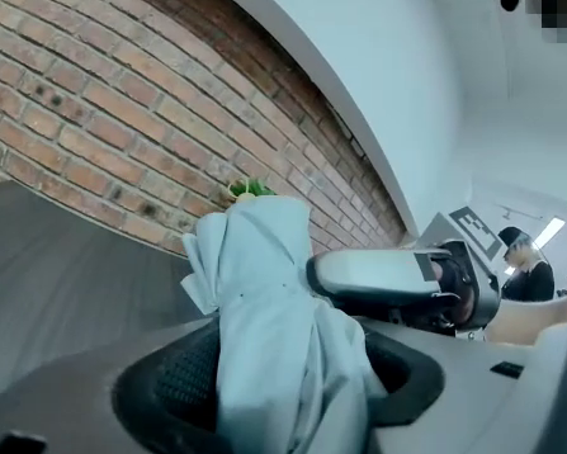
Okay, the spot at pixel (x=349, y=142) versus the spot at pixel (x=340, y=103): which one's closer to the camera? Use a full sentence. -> Measured from the camera, the closer of the spot at pixel (x=349, y=142) and the spot at pixel (x=340, y=103) is the spot at pixel (x=340, y=103).
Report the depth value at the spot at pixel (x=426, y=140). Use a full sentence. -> From where the picture was taken, the spot at pixel (x=426, y=140) is about 92.5 cm away.
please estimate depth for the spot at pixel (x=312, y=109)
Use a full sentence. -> The spot at pixel (x=312, y=109) appears at a camera distance of 60.7 cm.
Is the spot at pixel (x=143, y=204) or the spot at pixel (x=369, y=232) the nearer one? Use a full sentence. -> Of the spot at pixel (x=369, y=232) and the spot at pixel (x=143, y=204), the one nearer the lens is the spot at pixel (x=143, y=204).
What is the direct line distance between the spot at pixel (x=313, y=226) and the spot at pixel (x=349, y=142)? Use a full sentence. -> Between the spot at pixel (x=313, y=226) and the spot at pixel (x=349, y=142), the distance is 39.0 cm.
